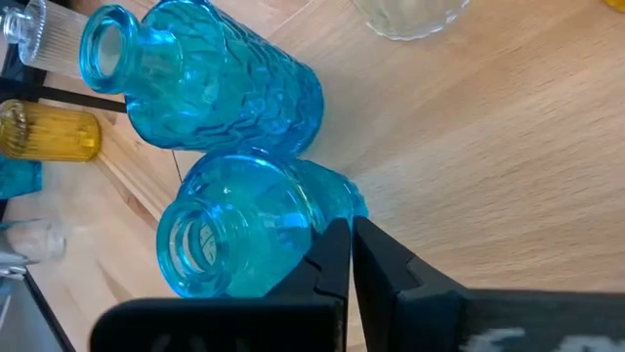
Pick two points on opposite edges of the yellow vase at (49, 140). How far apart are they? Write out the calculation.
Physical size: about 5.7 cm
Edge pixels: (49, 160), (50, 107)
Size in pixels = sqrt((50 - 49)^2 + (160 - 107)^2) = 53 px
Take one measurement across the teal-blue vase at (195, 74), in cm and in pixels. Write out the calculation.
Physical size: about 11.0 cm
Edge pixels: (81, 70), (317, 80)
Size in pixels = sqrt((317 - 81)^2 + (80 - 70)^2) = 236 px
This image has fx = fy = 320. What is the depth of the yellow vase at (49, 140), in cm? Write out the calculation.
Distance from the camera = focal length * physical size / size in pixels = 320 * 5.7 / 53 = 34.4 cm
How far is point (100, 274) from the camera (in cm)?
37.2
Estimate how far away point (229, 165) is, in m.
0.121
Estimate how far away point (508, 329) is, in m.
0.036
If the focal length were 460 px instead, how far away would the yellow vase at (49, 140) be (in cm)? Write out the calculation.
Distance from the camera = focal length * physical size / size in pixels = 460 * 5.7 / 53 = 49.5 cm
